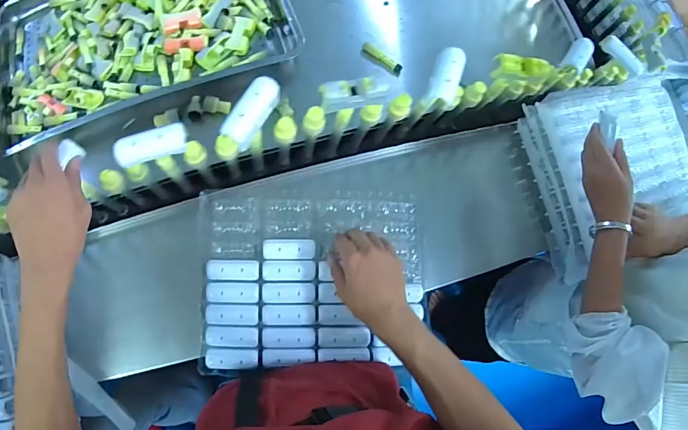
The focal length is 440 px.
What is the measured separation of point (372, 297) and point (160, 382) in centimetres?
60.7

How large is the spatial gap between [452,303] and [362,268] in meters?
0.929

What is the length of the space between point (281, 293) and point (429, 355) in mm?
237

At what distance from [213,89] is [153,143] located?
1.049ft

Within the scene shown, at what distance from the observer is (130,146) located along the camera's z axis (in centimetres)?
40.8

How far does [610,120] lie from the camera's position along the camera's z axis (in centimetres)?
50.1

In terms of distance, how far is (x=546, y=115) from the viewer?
0.630m

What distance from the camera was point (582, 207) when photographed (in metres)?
0.611

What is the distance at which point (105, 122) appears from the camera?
658 mm

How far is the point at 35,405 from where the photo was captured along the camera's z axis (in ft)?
1.007

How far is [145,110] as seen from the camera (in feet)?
2.203

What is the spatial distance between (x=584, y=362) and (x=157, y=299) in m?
0.624

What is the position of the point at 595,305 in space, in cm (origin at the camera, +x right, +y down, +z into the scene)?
(35.2, 11.6, 51.9)

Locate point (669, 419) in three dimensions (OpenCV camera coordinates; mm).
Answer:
(432, 246, 396)

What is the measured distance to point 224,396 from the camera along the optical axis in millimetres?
525

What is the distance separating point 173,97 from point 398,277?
1.544 ft

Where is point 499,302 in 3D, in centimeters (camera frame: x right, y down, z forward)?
(36.1, 19.5, 94.2)

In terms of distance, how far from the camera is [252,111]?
1.430ft
